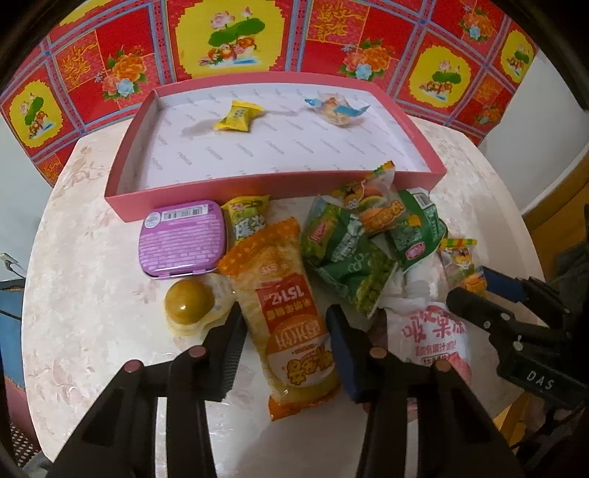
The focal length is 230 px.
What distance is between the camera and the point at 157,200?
0.130 m

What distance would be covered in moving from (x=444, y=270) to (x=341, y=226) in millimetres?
110

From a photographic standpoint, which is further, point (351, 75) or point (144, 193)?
point (351, 75)

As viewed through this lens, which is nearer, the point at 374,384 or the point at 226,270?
the point at 374,384

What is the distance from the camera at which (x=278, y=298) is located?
0.107 metres

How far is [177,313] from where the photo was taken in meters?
0.111

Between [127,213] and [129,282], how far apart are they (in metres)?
0.050

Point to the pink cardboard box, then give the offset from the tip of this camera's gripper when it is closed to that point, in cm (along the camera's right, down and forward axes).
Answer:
(257, 191), offset (-1.8, -7.4, 1.6)

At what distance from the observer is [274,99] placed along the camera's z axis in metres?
0.223

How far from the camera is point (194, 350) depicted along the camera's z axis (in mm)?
76

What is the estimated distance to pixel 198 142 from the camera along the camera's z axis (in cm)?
18.1

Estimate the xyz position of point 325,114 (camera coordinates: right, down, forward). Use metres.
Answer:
(0.041, -0.141, 0.201)

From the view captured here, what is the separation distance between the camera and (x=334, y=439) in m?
0.099

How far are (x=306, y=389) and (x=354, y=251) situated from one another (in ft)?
0.255

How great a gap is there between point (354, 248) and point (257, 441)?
12.8cm

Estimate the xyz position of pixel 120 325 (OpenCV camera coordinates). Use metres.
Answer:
(-0.108, 0.049, 0.113)

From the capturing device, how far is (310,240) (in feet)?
0.412

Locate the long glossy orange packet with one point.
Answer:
(283, 313)
